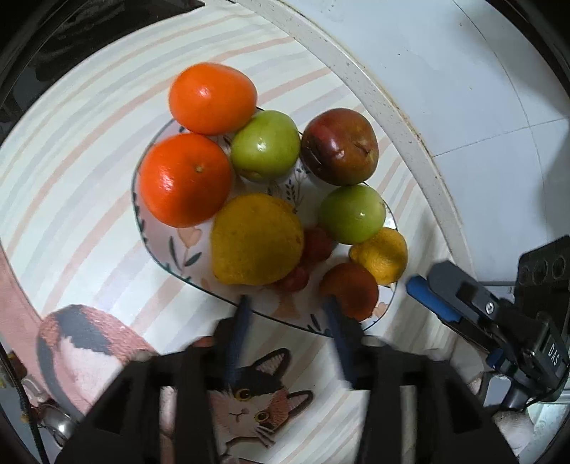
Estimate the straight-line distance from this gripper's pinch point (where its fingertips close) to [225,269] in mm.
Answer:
41

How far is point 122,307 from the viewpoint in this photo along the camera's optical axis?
128 millimetres

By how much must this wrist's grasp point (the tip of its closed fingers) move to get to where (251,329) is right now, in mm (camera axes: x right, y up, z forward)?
(-30, -39, 44)

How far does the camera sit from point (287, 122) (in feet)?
0.446

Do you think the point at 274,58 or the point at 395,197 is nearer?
the point at 274,58

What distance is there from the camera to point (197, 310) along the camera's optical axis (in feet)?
0.512

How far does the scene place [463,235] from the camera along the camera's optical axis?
12.38 inches

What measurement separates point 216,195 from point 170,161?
3.3 cm

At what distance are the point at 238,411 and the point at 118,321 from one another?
5.43 inches

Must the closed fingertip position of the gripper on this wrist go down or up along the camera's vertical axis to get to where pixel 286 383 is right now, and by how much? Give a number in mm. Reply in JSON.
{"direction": "down", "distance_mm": 106}

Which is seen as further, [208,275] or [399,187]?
[399,187]

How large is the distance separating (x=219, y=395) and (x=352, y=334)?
15.1 cm

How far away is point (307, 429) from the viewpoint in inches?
7.72

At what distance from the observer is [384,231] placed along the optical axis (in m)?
0.191

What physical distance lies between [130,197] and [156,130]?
0.061 meters

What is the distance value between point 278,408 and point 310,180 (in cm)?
23.3

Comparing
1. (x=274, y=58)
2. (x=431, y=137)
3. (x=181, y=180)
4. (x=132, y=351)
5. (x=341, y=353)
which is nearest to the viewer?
(x=341, y=353)

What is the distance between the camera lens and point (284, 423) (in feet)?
0.601

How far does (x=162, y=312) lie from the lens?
14.3 centimetres

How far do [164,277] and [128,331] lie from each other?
56 millimetres

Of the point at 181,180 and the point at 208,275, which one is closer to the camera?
the point at 181,180

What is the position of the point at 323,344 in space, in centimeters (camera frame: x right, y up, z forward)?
(3.8, -10.5, 20.8)

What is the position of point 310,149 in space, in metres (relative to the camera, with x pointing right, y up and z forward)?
(0.018, 0.070, 0.152)

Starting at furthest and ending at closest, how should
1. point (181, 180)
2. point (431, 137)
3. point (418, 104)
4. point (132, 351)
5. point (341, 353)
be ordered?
point (431, 137), point (418, 104), point (132, 351), point (181, 180), point (341, 353)

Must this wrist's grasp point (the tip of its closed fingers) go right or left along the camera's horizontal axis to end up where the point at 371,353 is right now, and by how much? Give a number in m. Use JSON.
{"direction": "right", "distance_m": 0.033}

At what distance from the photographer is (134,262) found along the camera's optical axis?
0.442 feet

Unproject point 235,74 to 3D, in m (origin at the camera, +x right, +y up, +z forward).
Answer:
(-0.031, 0.103, 0.102)
